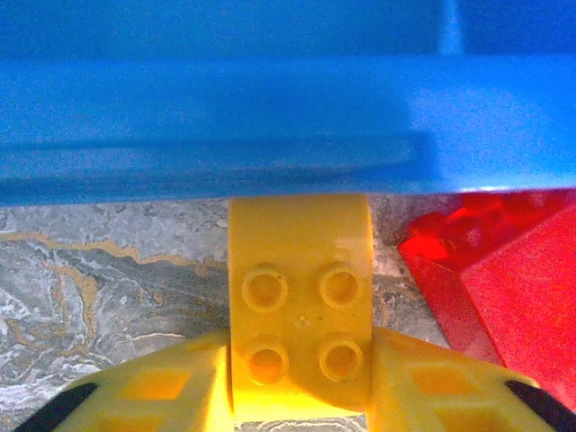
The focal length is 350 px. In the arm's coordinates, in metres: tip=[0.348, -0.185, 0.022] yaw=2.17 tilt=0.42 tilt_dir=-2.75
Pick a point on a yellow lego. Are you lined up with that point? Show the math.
Yellow lego: pixel (301, 249)
Going straight down, the gripper lands at: (297, 349)
Offset right in the image ≈ 0.000 m
Offset up in the image ≈ 0.029 m
Image right, in the arm's axes = (cos(yaw), sin(yaw)) = (cos(2.17), sin(2.17)) = (-0.564, 0.826)
Image up, in the arm's axes = (-sin(yaw), cos(yaw)) = (-0.826, -0.564)
Move = offset right × image right + offset up × image up = 0.000 × (-0.564, 0.826) + 0.029 × (-0.826, -0.564) = (-0.024, -0.016) m
Goal = tip + move = (0.348, -0.185) + (-0.024, -0.016) = (0.324, -0.201) m
Distance to move = √((-0.024)² + (-0.016)²) = 0.029 m
Lined up (within 0.02 m)? 0.029 ≥ 0.02, so no
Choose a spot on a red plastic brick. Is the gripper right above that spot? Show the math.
Red plastic brick: pixel (492, 265)
Going straight down, the gripper lands at: (297, 349)
Offset right in the image ≈ 0.037 m
Offset up in the image ≈ 0.026 m
Image right, in the arm's axes = (cos(yaw), sin(yaw)) = (cos(2.17), sin(2.17)) = (-0.564, 0.826)
Image up, in the arm's axes = (-sin(yaw), cos(yaw)) = (-0.826, -0.564)
Move = offset right × image right + offset up × image up = 0.037 × (-0.564, 0.826) + 0.026 × (-0.826, -0.564) = (-0.042, 0.016) m
Goal = tip + move = (0.348, -0.185) + (-0.042, 0.016) = (0.306, -0.169) m
Distance to move = √((-0.042)² + 0.016²) = 0.045 m
Lined up (within 0.02 m)? 0.045 ≥ 0.02, so no
